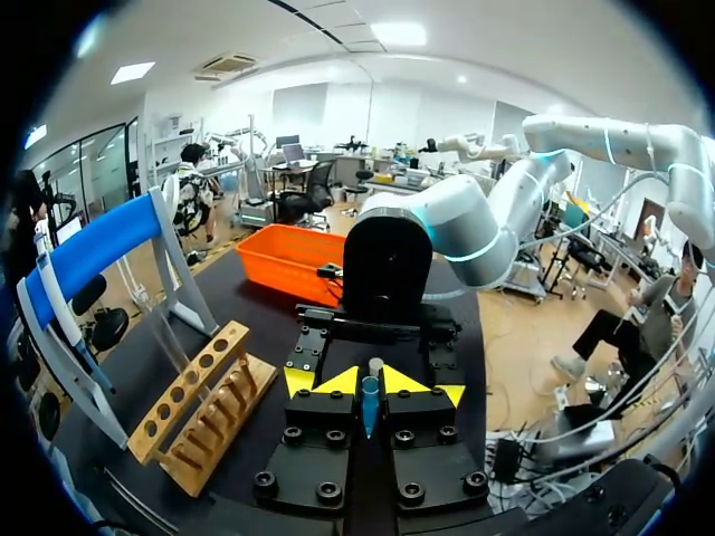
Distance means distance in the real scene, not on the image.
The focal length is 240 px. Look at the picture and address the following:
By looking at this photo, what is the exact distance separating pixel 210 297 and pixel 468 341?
54.7cm

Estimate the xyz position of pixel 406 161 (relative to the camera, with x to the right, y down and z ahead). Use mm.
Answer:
(602, -1906, 3452)

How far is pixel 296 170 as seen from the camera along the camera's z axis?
6.919ft

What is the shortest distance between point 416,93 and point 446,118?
81.3cm

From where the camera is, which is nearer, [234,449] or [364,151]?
[234,449]

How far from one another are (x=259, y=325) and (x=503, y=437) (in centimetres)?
108.9

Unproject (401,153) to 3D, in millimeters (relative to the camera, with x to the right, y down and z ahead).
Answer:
(529, -2028, 3406)

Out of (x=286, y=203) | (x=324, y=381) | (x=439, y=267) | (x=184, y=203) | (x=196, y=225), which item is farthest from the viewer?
(x=286, y=203)

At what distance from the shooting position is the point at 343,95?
13.088 ft

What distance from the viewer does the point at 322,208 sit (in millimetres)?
2274

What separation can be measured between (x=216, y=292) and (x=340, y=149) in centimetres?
430.1

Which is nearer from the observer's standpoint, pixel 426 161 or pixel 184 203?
pixel 184 203

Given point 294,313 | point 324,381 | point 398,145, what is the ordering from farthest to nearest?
point 398,145
point 294,313
point 324,381

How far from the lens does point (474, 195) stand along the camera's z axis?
0.27 metres

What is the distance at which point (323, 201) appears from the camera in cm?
230.6

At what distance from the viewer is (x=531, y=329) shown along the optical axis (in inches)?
59.83

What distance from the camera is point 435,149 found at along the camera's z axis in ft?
4.89

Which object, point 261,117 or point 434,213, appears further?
point 261,117

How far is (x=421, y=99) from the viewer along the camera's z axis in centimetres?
365.6

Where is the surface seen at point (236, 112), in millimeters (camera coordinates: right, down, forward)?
(-3000, -3802, 3740)

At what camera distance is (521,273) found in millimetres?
1787

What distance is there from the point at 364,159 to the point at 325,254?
3.57 metres

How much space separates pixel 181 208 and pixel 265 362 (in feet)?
6.26
